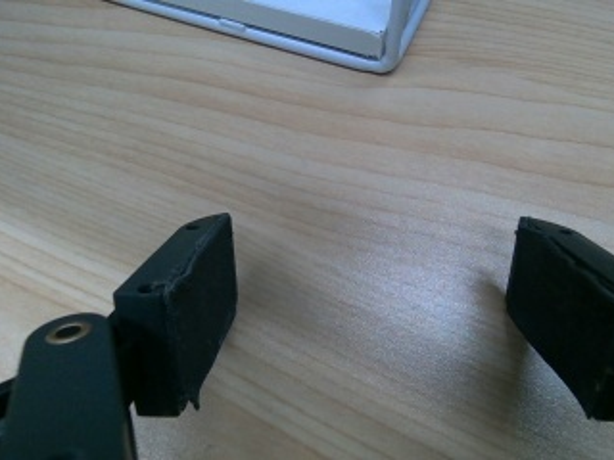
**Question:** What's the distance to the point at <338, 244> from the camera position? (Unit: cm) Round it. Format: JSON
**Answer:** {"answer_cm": 11}

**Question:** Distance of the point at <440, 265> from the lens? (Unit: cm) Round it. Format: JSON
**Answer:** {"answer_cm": 11}

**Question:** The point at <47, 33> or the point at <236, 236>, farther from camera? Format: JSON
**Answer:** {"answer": "point at <47, 33>"}

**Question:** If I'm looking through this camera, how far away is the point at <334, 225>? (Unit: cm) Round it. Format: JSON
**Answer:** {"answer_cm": 12}

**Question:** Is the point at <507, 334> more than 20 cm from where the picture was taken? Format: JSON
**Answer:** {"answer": false}

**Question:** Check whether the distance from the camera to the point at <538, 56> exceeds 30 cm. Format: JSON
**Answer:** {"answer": false}

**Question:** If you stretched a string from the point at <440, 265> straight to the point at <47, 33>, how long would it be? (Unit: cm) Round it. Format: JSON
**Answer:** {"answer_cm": 16}

